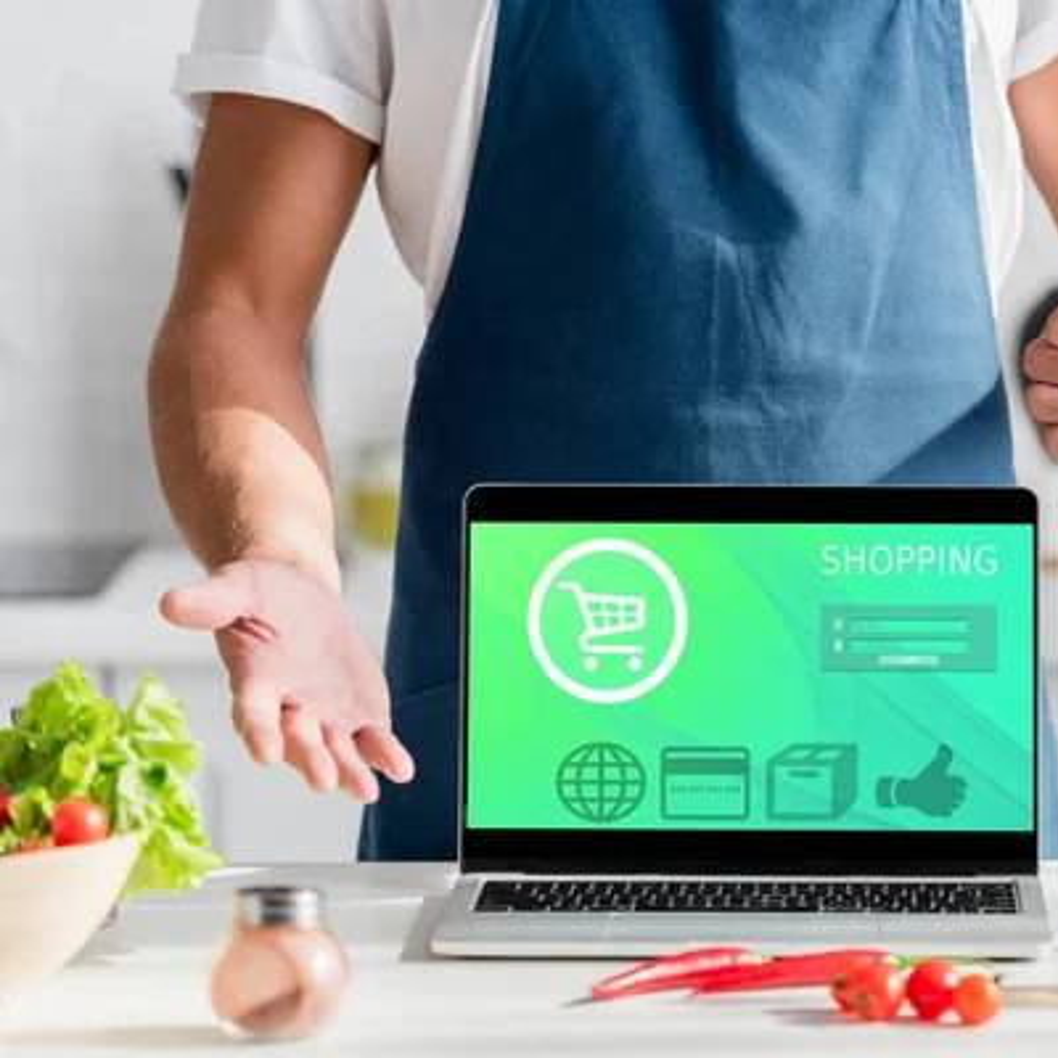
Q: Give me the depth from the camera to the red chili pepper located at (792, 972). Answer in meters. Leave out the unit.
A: 1.955
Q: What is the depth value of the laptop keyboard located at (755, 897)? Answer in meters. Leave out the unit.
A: 2.078
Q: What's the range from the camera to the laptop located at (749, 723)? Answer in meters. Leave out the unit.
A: 2.108
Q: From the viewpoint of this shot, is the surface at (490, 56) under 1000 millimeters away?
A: no
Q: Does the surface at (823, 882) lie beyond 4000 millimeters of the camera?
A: no
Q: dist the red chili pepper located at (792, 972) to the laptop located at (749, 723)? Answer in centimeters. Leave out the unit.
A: 19.4
